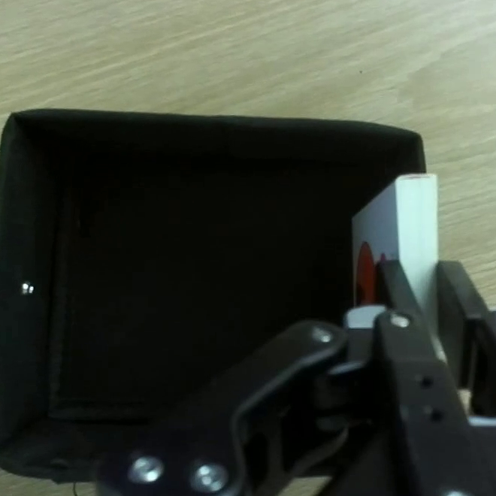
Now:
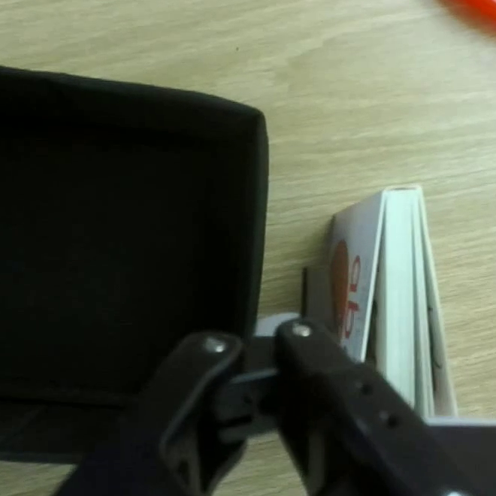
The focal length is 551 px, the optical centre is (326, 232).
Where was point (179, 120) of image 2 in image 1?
[337, 146]
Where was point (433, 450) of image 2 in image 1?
on the gripper
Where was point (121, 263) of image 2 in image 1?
[280, 287]
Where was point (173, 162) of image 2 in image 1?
[317, 186]
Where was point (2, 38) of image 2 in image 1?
[147, 89]
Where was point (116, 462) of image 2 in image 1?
on the gripper
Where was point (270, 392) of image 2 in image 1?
on the gripper
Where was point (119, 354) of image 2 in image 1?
hidden
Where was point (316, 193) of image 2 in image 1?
[452, 200]
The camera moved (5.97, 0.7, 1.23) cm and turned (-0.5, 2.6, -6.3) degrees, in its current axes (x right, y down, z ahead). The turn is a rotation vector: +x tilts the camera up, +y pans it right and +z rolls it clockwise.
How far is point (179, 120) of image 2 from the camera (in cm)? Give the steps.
In image 1: (337, 146)
Lens distortion: small
With the camera's turn undone = (337, 146) rotated by (0.5, -2.6, 6.3) degrees = (322, 141)
Disparity in x = 322 − 179 = 143 px
Pixels from centre = 322 − 326 = -4 px
Depth = (focal length × move right − pixels from centre × move ahead) / disparity = (551 × 5.97 − (-4) × 1.23) / 143 = (3289.47 − (-4.92)) / 143 = 3294.39 / 143 = 23.0 cm
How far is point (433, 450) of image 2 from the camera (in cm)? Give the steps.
In image 1: it moves with the camera, so can't triangulate
Depth ≈ 7.8 cm
